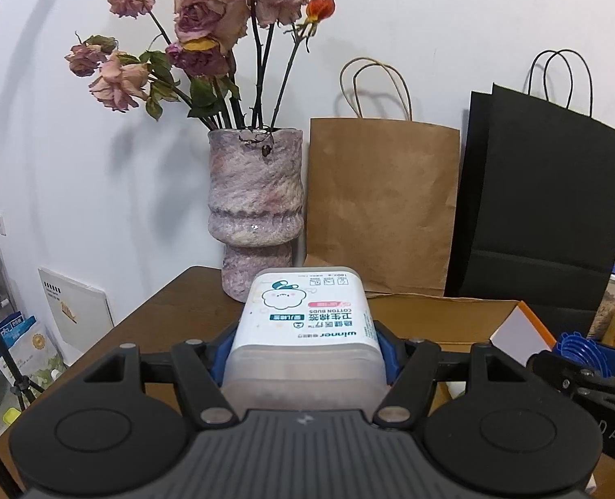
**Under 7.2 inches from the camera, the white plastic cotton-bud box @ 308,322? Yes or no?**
Yes.

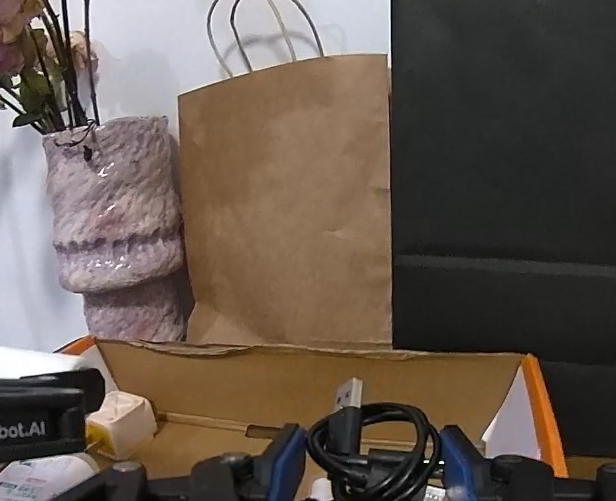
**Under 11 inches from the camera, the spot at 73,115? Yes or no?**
No.

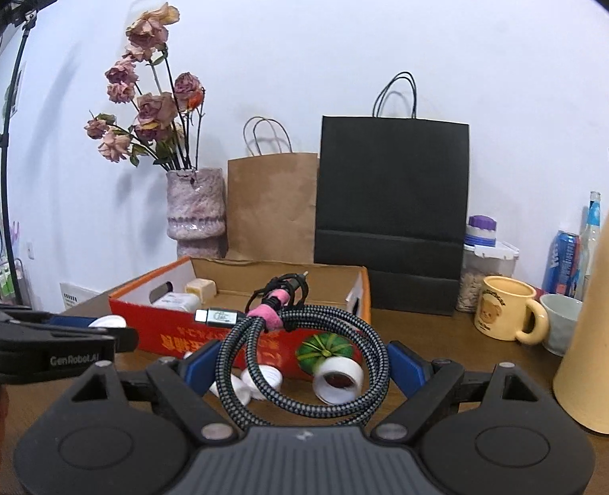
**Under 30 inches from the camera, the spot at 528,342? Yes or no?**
Yes.

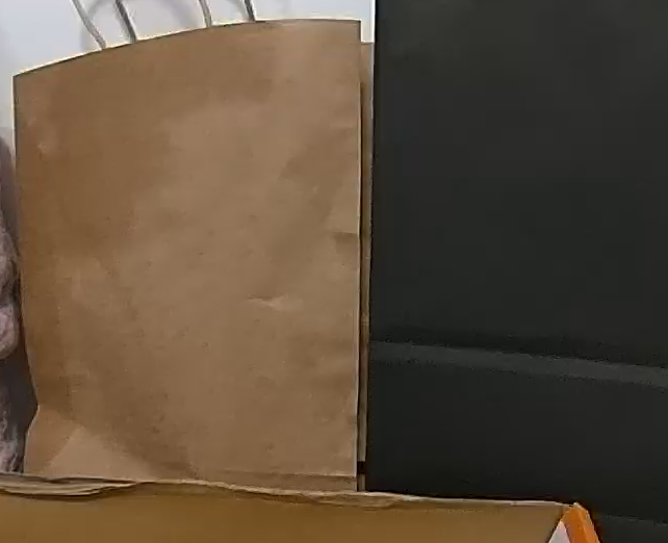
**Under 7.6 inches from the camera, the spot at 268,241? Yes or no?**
No.

